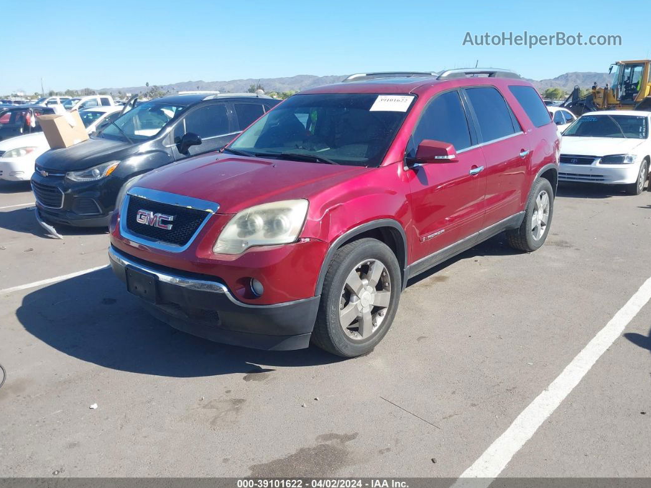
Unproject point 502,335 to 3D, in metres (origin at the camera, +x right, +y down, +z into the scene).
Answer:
(1.37, 0.71, 4.24)

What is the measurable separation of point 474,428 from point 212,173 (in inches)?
96.0

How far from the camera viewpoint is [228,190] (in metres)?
3.59

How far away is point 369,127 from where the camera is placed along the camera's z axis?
428 centimetres

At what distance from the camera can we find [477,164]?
4802 mm

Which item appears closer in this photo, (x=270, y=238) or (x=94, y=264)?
(x=270, y=238)

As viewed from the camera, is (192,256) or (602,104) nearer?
(192,256)

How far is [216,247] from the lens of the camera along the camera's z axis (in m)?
3.34

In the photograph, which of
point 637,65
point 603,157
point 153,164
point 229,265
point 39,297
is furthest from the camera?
point 637,65

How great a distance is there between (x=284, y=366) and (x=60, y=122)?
19.0 feet

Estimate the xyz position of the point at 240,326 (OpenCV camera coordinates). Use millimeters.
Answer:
(-528, 511, 3400)

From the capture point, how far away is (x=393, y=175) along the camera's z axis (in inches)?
156

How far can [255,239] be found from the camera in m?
3.32

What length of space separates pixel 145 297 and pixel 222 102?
16.7ft

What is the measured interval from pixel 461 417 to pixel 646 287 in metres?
3.06

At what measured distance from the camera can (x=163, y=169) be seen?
4306 millimetres

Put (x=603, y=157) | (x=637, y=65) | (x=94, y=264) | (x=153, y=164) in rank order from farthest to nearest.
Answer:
(x=637, y=65) → (x=603, y=157) → (x=153, y=164) → (x=94, y=264)

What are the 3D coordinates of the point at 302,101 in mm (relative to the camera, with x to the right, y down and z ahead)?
(-210, -1304, 5007)

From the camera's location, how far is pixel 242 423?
3.16m

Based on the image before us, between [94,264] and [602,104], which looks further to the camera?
[602,104]

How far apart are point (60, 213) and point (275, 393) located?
16.6 feet

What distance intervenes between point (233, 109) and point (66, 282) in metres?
3.83

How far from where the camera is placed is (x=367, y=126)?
14.1ft
